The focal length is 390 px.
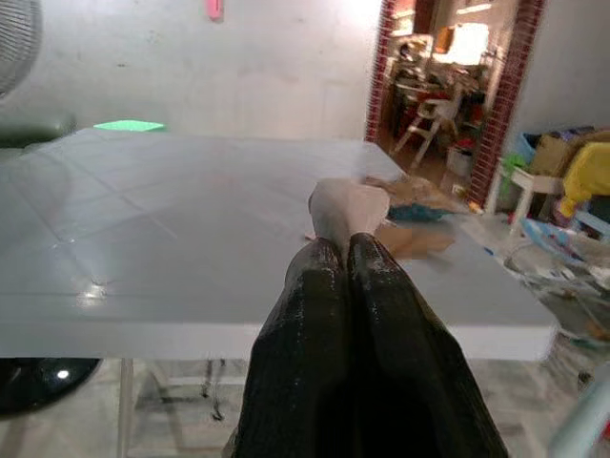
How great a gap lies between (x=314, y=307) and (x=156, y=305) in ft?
1.052

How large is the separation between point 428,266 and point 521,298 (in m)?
0.100

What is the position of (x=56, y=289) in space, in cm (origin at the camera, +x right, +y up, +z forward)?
(-23.3, -6.2, 35.9)

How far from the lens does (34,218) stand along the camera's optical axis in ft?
1.620

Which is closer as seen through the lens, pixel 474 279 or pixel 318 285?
pixel 318 285

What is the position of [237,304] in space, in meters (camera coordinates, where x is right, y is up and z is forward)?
(-0.064, -0.076, 0.360)

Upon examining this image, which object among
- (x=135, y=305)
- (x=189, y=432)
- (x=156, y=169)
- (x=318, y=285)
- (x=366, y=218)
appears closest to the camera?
(x=318, y=285)

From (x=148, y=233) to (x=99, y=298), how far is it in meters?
0.135

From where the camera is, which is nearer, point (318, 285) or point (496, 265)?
point (318, 285)

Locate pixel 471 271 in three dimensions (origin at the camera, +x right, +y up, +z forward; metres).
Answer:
(0.192, -0.056, 0.452)

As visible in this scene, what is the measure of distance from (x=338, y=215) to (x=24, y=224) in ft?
1.688

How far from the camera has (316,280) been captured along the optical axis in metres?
0.071

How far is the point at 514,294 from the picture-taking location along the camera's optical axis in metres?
0.417

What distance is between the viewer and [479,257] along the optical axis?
491 mm

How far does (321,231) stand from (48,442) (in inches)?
48.41

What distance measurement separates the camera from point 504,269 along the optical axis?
465mm

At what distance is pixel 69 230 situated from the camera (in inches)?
18.48

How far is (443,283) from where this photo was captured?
1.385 feet

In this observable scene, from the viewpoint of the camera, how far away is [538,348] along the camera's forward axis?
1.205 ft

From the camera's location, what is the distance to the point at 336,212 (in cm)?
10.5

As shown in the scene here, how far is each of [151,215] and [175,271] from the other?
158 mm

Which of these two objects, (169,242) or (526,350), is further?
(169,242)

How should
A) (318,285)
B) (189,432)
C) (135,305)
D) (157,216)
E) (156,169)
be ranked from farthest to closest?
1. (189,432)
2. (156,169)
3. (157,216)
4. (135,305)
5. (318,285)
